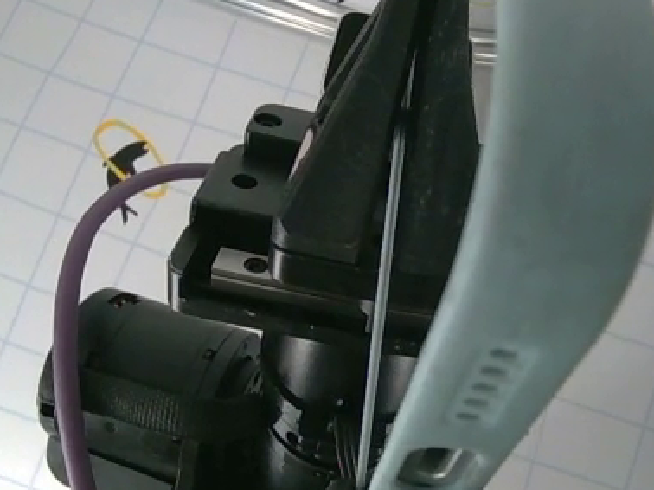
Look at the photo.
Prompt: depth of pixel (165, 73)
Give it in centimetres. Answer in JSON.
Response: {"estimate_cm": 82.5}

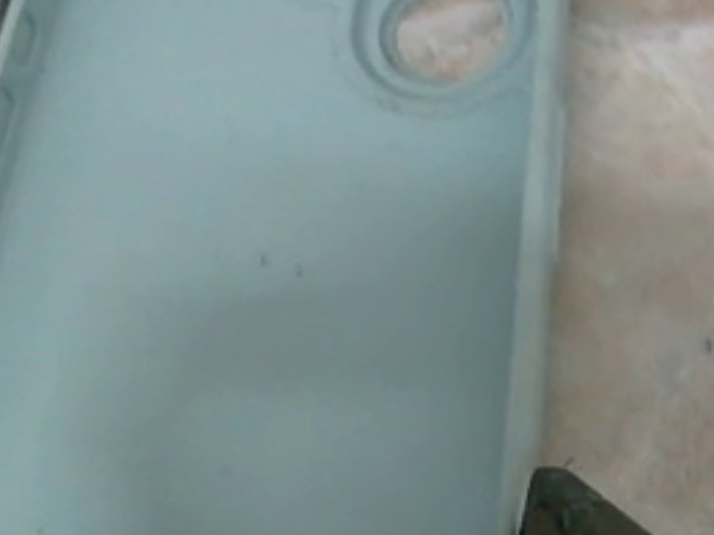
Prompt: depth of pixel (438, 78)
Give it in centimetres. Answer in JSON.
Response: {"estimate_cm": 13.3}

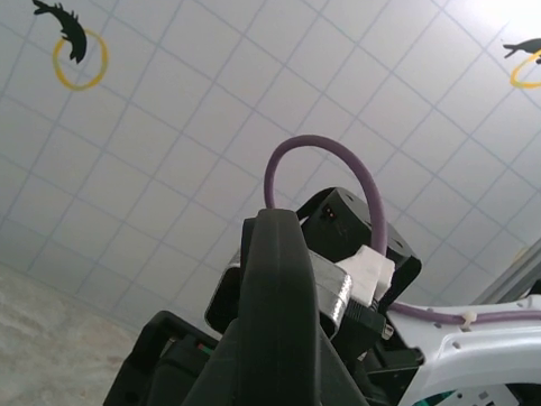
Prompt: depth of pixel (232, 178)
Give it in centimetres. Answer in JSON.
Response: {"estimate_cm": 64.7}

